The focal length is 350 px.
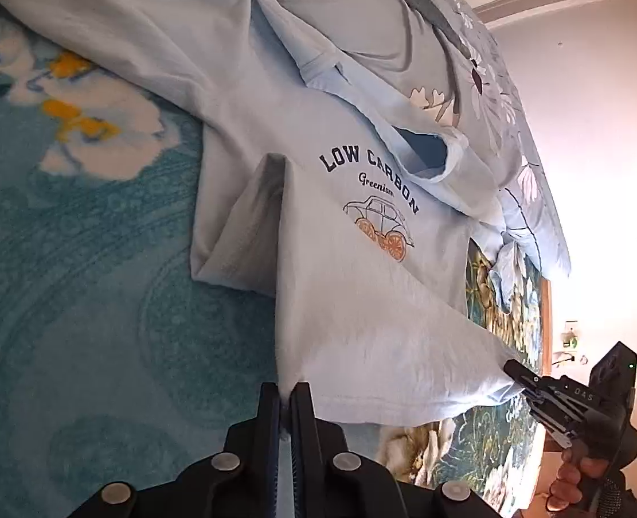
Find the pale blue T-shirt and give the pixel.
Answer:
(365, 308)

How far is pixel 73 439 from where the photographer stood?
113 mm

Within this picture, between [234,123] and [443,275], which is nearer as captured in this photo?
[234,123]

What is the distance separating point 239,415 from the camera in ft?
0.57

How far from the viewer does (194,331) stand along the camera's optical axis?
0.553ft

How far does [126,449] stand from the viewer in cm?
12.9

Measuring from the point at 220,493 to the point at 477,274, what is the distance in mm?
446

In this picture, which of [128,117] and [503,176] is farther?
[503,176]

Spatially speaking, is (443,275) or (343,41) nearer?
(343,41)

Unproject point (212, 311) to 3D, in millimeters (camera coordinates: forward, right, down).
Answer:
(178, -56, 27)

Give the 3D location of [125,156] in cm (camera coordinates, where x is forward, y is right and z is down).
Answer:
(15.8, -9.8, -5.6)

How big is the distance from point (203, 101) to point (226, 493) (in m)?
0.19

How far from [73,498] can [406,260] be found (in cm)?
29.6

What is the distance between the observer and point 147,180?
0.17 meters

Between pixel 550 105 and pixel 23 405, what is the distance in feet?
8.21

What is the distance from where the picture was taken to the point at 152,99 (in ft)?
0.57

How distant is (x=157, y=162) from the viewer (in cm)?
17.1

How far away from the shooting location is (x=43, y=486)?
0.10 m
